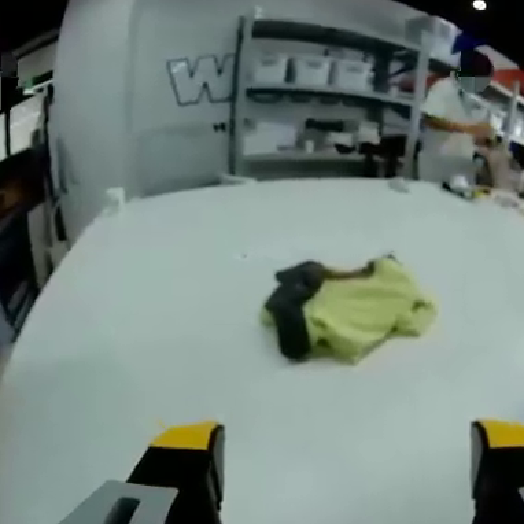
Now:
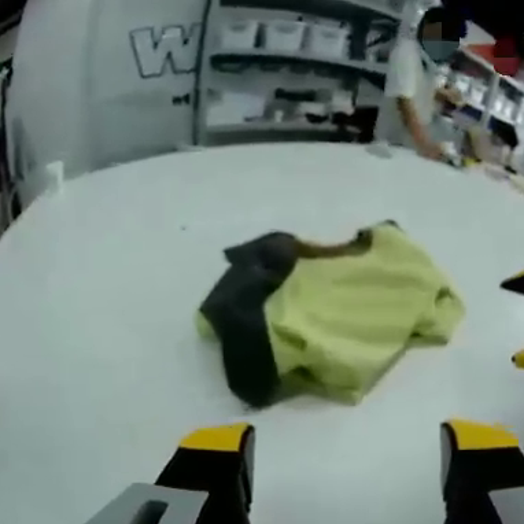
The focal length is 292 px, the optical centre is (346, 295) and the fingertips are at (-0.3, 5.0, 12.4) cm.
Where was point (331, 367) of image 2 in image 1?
[340, 341]
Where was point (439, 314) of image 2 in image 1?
[414, 318]
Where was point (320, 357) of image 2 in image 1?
[334, 335]
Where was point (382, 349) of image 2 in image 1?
[373, 334]
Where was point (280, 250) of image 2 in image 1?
[313, 274]
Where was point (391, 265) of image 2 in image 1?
[386, 285]
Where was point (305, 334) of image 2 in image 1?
[327, 321]
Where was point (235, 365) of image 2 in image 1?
[286, 338]
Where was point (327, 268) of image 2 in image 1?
[343, 286]
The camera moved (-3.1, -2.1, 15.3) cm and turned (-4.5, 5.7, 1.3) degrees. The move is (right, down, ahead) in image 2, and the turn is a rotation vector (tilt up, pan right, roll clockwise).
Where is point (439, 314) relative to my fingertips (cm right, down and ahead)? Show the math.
Match in image 1: (414, 318)
Lens distortion: small
With the camera's turn undone = (414, 318) rotated by (4.5, -5.7, -1.3) degrees = (384, 294)
Shift in x = 384 - 439 = -55 px
Pixels from centre = 384 - 346 = 38 px
Depth = (focal length · move right - pixels from centre · move ahead) / shift = (292 · (-3.1) - 38 · 15.3) / (-55) = (-905.2 - 581.4) / (-55) = -1486.6 / (-55) = 27.0 cm
Right of the camera ≈ 9.0 cm
Down from the camera ≈ 1.8 cm
Offset = (right, down, depth) - fingertips = (9.0, 1.8, 27.0) - (-0.3, 5.0, 12.4) = (9.3, -3.2, 14.6) cm
Is that point where the fingertips would close? no
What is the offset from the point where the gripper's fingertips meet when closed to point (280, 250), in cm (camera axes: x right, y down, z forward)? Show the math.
Match in image 1: (313, 274)
Lens distortion: small
With the camera's turn undone = (313, 274) rotated by (4.5, -5.7, -1.3) degrees = (282, 251)
Shift in x = 282 - 280 = 2 px, too small to triangulate
Estimated depth ≈ 29.2 cm
Right of the camera ≈ -6.8 cm
Down from the camera ≈ -4.7 cm
Offset = (right, down, depth) - fingertips = (-6.8, -4.7, 29.2) - (-0.3, 5.0, 12.4) = (-6.5, -9.7, 16.8) cm
Is that point where the fingertips would close? no
